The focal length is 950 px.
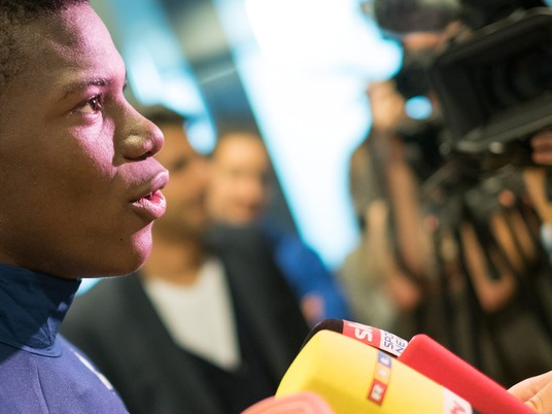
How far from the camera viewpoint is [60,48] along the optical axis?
0.98 m

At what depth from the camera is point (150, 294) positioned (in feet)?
8.71

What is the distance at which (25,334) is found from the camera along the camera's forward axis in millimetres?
1003

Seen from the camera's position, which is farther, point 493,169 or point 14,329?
point 493,169

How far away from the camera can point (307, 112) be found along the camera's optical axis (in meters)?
4.28

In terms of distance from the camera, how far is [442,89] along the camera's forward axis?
5.58 ft

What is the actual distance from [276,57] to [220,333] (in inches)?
78.7

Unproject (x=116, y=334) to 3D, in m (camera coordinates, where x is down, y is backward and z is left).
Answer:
(0.34, -2.50, 0.42)

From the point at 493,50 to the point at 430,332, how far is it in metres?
1.20

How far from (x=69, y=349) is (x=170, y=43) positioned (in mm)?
3396

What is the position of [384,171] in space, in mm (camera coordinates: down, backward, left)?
(-117, -3158, -358)

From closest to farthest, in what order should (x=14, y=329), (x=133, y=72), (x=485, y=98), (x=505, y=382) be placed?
1. (x=14, y=329)
2. (x=485, y=98)
3. (x=505, y=382)
4. (x=133, y=72)

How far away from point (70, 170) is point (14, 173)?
0.19ft

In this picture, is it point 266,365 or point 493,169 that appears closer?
point 493,169

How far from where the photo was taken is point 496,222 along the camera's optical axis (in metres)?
2.52

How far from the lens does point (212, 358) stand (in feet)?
8.41

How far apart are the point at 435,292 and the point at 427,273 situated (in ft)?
0.61

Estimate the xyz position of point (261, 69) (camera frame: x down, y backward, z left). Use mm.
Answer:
(-627, -4337, 69)

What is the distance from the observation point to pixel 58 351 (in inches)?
42.4

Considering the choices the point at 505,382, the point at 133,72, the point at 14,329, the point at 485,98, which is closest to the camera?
the point at 14,329

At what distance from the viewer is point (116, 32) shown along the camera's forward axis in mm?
4167

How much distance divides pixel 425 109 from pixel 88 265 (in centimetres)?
228

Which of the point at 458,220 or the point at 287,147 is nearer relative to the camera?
the point at 458,220
